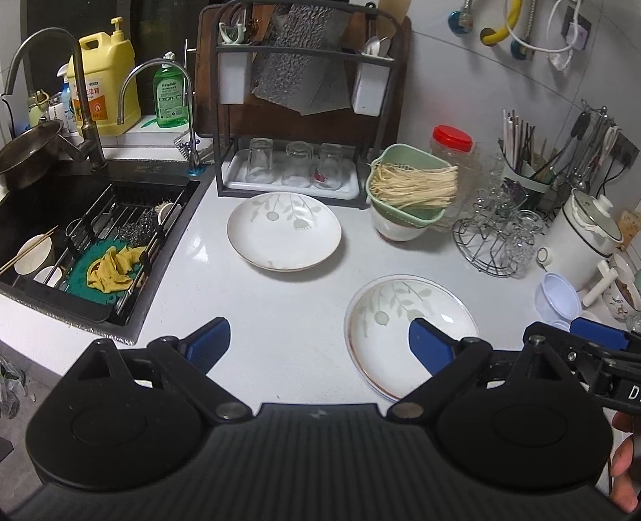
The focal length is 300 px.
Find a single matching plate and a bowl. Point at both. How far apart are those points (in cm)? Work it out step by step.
Single matching plate: pixel (284, 232), depth ≈ 51.9 cm
Bowl: pixel (399, 229), depth ≈ 48.3 cm
Difference across the image ≈ 19.2 cm
Depth difference = 51.9 - 48.3 = 3.6 cm
Distance = √(difference across the image² + depth difference²) = √(19.2² + 3.6²) = 19.5 cm
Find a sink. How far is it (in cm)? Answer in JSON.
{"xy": [80, 240], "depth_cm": 49.6}
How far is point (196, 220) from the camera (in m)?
0.511
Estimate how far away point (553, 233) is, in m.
0.534
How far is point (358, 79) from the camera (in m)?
0.425
